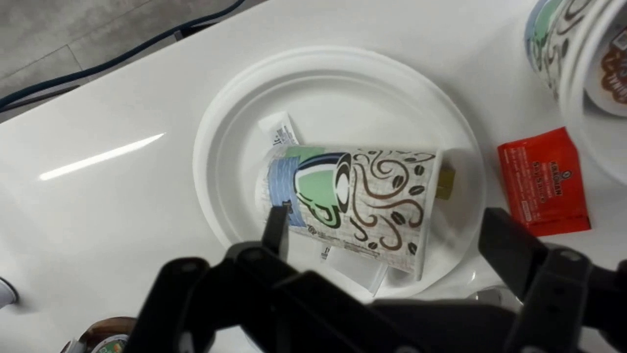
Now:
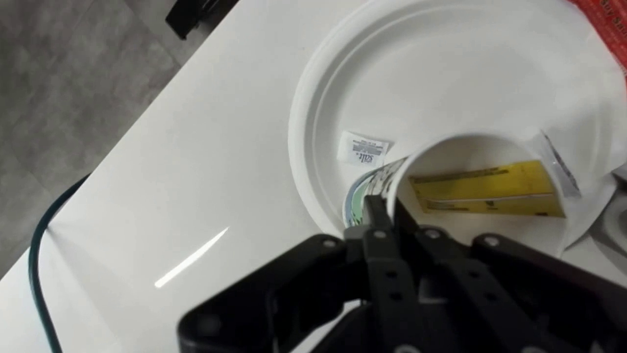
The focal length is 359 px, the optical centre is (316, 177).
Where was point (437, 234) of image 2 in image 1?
on the gripper
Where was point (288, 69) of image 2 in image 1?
[251, 107]
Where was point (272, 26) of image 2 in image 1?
[246, 61]
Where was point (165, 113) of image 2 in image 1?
[114, 94]
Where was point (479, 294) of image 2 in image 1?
on the gripper
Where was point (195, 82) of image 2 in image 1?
[153, 78]
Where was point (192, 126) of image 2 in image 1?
[140, 116]
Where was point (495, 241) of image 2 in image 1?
on the gripper
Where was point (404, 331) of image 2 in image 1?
on the gripper
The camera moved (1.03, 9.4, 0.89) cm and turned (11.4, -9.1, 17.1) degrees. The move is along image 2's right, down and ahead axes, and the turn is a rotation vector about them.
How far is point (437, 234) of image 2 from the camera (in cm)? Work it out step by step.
Same point in image 1: it moves with the camera, so can't triangulate
Depth by eye ≈ 12.9 cm
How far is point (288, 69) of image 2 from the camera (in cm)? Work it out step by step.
Same point in image 1: (251, 107)
Lens distortion: small
Without the rotation = (251, 107) rotated by (-11.4, 9.1, -17.1) degrees = (302, 192)
Parallax in y = 192 − 69 = 123 px
Pixels from centre = 192 − 177 = 15 px
Depth = (focal length × move down − pixels from centre × move ahead) ÷ parallax = (359 × 9.4 − 15 × 0.89) ÷ 123 = (3374.6 − 13.35) ÷ 123 = 3361.25 ÷ 123 = 27.3 cm
